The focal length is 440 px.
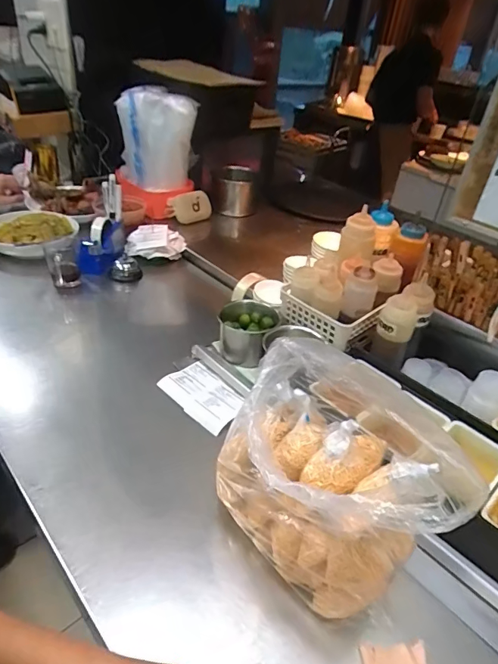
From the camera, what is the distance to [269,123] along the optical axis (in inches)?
56.21

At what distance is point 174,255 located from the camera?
3.899ft

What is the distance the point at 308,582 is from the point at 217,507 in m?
0.154

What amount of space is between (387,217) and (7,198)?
1.121m

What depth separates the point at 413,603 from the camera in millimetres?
514

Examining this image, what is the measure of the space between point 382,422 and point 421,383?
5.02 inches

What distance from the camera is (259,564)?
1.767ft

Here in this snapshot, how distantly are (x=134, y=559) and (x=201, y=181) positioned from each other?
3.934ft

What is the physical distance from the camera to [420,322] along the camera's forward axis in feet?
2.376

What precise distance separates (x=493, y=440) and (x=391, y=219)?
0.451 m

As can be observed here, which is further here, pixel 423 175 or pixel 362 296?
pixel 423 175

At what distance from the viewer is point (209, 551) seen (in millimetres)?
546

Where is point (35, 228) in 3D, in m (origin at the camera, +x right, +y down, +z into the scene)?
(-0.547, -0.264, 1.129)

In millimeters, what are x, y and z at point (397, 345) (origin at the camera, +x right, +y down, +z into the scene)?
(243, 23, 720)

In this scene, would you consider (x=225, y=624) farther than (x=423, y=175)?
No

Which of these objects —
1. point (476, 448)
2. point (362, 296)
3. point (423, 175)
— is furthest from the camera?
point (423, 175)

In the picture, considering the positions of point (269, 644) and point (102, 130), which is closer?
point (269, 644)

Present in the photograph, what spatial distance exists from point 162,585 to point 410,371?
0.480 m

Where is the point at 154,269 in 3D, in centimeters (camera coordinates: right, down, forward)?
(-24.2, -15.9, 112.5)

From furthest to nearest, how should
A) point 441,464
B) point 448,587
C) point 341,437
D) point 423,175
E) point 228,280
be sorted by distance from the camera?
point 423,175 > point 228,280 > point 448,587 > point 341,437 > point 441,464

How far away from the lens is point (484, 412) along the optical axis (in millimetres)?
646

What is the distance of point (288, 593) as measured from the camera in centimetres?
51.5

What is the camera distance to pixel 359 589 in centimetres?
44.8
